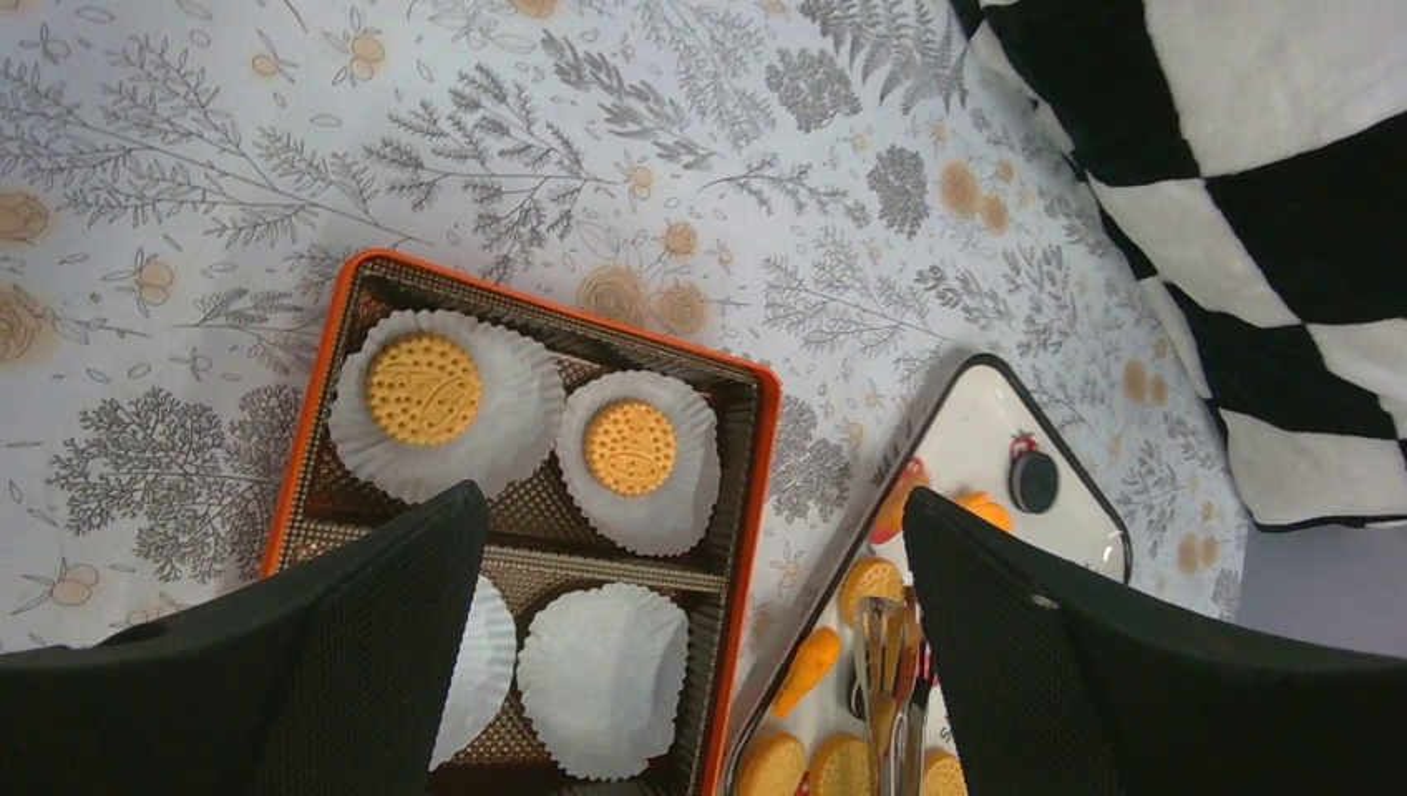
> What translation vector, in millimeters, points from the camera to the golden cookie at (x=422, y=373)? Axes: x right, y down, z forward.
(-122, -14, 305)
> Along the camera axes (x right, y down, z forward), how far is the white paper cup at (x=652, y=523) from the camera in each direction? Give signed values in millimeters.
(-27, 59, 359)
